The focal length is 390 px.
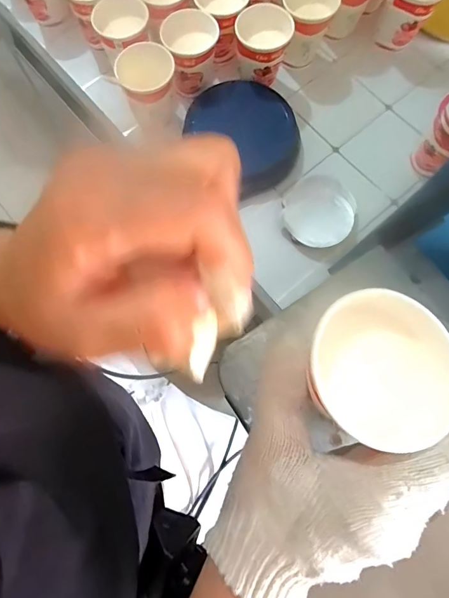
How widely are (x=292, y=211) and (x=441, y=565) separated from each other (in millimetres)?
1210

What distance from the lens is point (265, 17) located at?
0.453 meters

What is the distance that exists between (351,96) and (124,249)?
0.524 metres

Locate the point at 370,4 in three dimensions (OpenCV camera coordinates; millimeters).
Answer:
(204, -416, 538)

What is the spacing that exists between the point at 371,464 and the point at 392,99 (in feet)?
1.700

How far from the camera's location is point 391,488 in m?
0.178

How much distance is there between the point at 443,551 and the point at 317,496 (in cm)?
130.4

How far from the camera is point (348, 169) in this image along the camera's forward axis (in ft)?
1.674

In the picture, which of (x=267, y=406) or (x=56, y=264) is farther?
(x=267, y=406)

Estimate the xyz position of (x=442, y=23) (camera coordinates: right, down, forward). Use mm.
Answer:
(299, -381, 537)

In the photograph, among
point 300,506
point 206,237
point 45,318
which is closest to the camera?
point 206,237

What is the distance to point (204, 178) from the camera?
0.403 ft

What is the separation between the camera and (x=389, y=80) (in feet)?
1.764

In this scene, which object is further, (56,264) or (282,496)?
(282,496)

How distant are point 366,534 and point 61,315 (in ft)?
0.517

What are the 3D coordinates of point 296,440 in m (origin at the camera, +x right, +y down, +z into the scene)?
(0.035, 0.070, 0.203)

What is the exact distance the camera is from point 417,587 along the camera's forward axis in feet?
3.809

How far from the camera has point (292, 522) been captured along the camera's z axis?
193 millimetres

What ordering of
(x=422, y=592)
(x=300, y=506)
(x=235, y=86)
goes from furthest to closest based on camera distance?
(x=422, y=592)
(x=235, y=86)
(x=300, y=506)

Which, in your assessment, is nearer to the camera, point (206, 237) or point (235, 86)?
point (206, 237)

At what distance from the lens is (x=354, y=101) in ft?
1.732

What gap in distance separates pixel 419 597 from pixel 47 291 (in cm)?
140.5

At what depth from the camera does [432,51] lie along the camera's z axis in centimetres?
55.3
